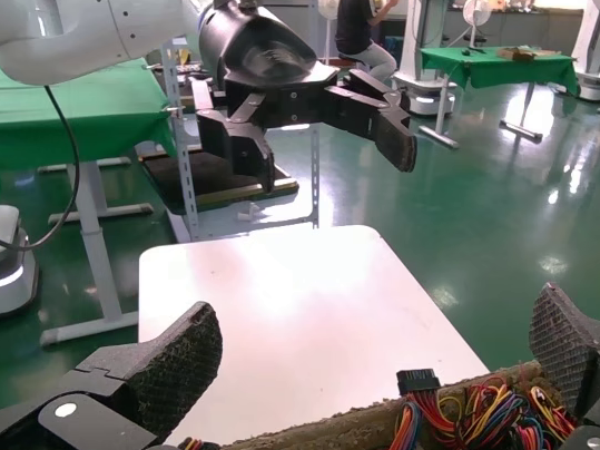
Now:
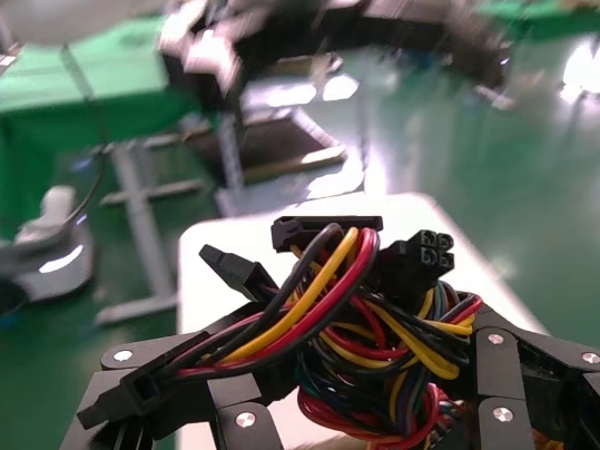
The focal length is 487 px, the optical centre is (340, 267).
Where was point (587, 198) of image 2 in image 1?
[522, 232]
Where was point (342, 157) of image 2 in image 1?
[293, 187]
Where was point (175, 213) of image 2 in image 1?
[125, 234]
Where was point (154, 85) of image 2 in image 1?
[116, 111]
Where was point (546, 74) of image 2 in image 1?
[487, 114]
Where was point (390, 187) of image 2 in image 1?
[339, 218]
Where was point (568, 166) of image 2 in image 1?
[505, 202]
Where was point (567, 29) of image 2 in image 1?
[505, 76]
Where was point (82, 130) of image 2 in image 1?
[37, 150]
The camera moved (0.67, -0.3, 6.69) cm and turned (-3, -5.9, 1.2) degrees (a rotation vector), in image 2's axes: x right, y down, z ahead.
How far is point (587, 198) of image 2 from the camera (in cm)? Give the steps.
In image 1: (522, 232)
Lens distortion: small
With the camera's turn undone = (522, 232) rotated by (3, 5.9, -1.2) degrees = (582, 199)
Parallax in x = 582 - 587 = -5 px, too small to triangulate
Estimated depth ≈ 227.0 cm
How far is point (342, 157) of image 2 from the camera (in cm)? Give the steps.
In image 1: (293, 187)
Lens distortion: small
With the camera's turn undone = (293, 187) rotated by (3, 5.9, -1.2) degrees = (341, 161)
Parallax in y = 161 - 157 = 4 px, too small to triangulate
Estimated depth ≈ 186.5 cm
